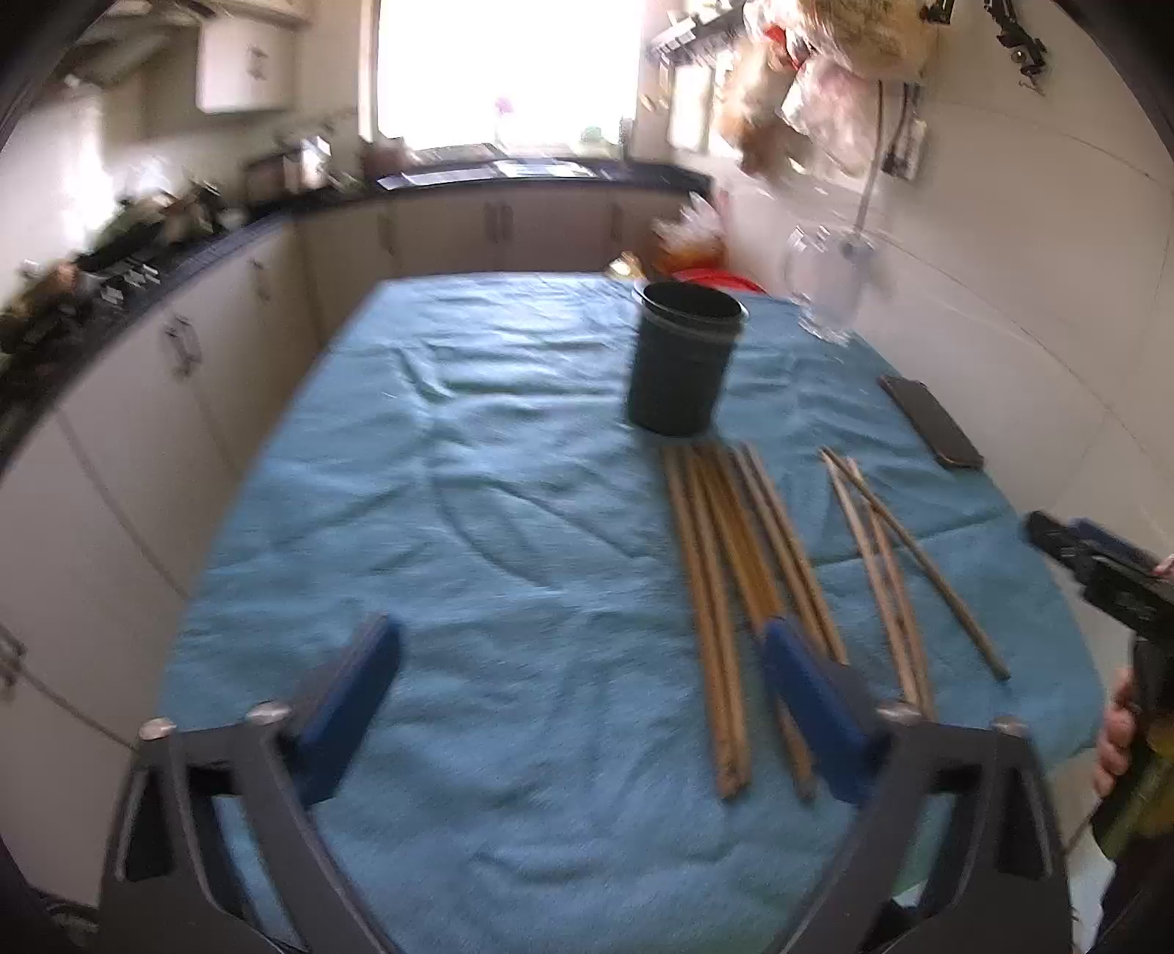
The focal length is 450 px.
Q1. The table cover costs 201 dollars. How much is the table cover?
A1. The table cover costs 201 dollars.

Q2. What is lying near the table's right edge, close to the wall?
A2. It is a dark, flat object that looks like a smartphone.

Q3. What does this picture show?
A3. A gripper's view of a kitchen table covered in blue cloth, with wooden chopsticks, a dark cup and a clear pitcher on it, and cabinets and a bright window behind.

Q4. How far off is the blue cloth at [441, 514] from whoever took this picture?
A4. 26.8 cm.

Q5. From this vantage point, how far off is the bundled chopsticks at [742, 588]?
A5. 23.9 cm.

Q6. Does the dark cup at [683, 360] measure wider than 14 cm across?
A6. No.

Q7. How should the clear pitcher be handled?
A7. Gently, by its handle.

